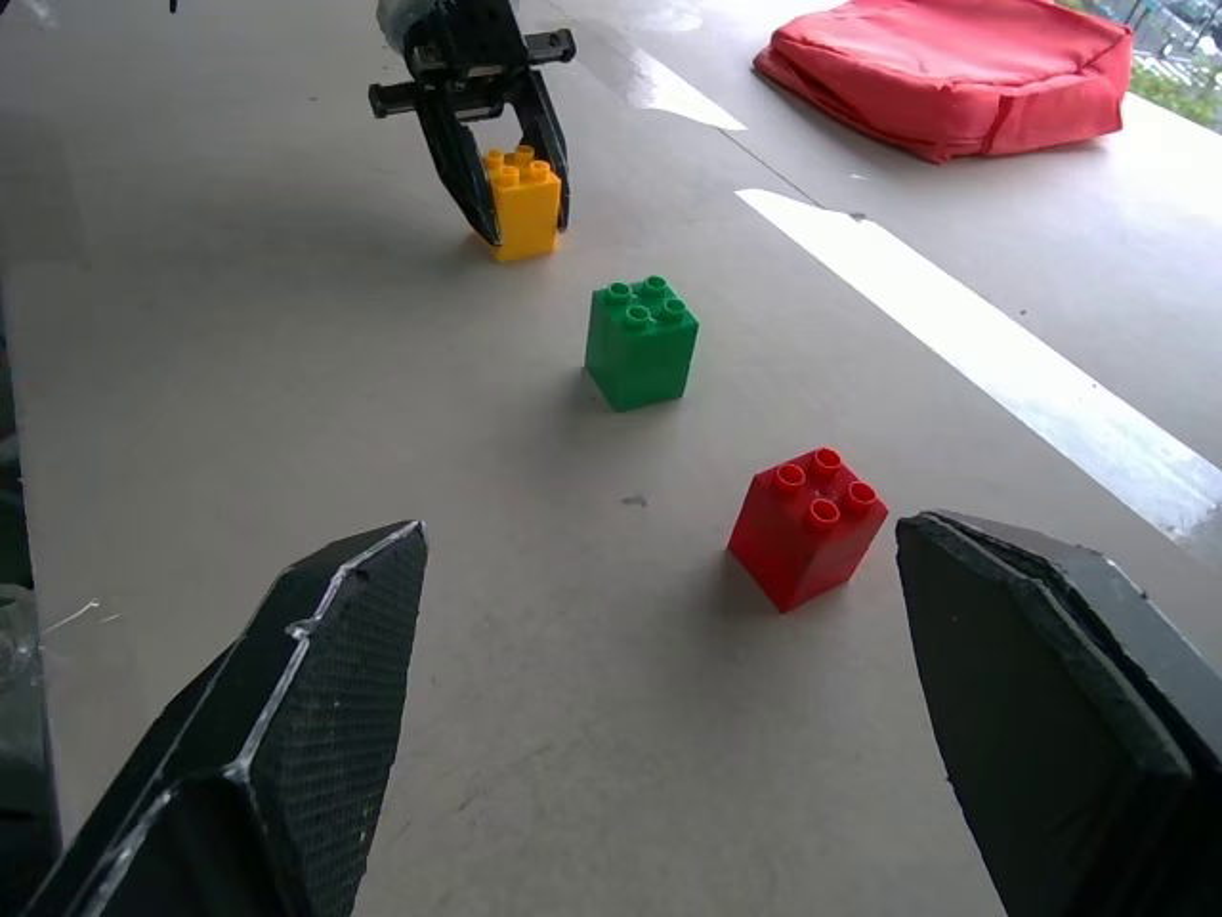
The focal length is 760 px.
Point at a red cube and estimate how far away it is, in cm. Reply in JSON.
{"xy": [808, 524], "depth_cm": 21.4}
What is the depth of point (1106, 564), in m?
0.074
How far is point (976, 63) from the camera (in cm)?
51.2
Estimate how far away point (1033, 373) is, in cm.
33.6
